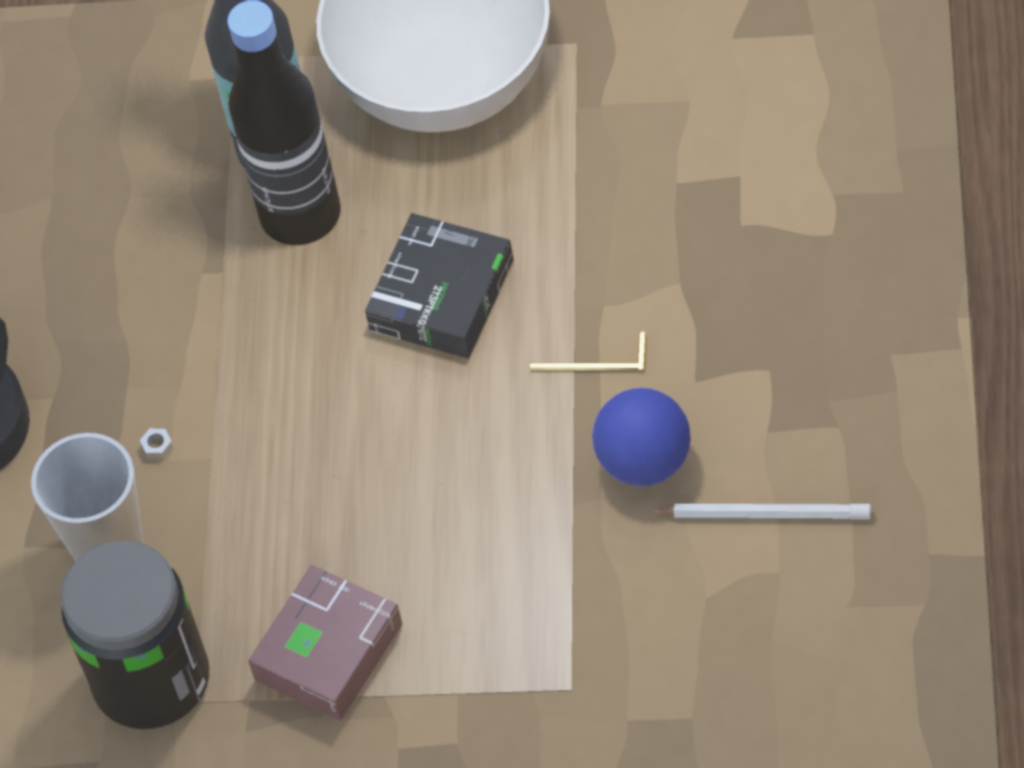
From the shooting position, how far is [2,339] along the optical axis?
2.759 metres

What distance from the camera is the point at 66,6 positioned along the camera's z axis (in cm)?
302.4

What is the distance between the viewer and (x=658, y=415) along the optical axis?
2709 millimetres

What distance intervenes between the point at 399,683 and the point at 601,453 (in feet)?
0.678

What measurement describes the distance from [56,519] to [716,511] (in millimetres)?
444

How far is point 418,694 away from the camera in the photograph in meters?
2.688

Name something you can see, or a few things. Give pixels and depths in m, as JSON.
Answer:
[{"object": "box", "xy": [439, 285], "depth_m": 2.824}, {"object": "jar", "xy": [134, 635], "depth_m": 2.589}]

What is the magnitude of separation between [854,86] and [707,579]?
41.7cm

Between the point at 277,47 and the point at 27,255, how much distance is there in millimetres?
294

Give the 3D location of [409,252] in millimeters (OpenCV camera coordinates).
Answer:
(-72, -93, 2841)

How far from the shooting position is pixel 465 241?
111.85 inches

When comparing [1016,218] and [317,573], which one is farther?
[1016,218]

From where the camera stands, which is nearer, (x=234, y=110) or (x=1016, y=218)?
(x=234, y=110)

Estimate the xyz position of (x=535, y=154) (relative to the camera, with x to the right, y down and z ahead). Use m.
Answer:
(0.017, -0.166, 2.909)

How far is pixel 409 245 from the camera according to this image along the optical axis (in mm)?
2844

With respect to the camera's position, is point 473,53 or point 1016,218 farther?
point 1016,218

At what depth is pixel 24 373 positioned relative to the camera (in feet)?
9.366

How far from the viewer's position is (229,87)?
283.3cm
